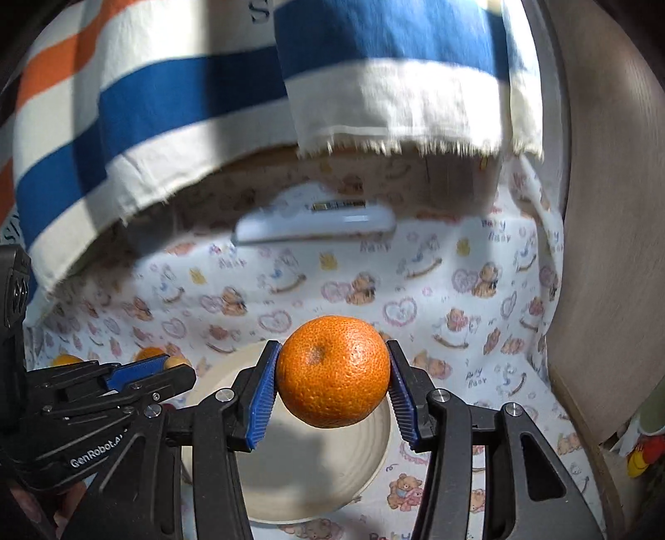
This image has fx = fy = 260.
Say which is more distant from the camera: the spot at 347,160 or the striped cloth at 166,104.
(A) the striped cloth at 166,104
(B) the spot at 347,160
(B)
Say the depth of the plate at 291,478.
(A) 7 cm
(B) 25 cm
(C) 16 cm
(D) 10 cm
(C)
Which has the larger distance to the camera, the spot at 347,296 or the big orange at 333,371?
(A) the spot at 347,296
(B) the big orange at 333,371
(A)
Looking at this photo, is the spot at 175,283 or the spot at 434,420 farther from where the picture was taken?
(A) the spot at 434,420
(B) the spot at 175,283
(B)
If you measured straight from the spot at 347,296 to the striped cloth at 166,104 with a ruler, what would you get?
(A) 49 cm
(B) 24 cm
(B)
